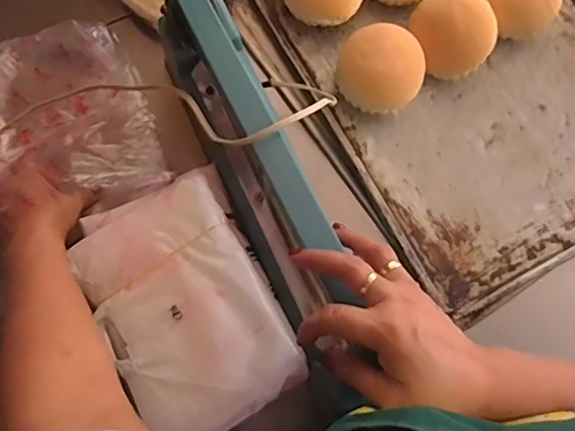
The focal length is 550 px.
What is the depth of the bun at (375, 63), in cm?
58.4
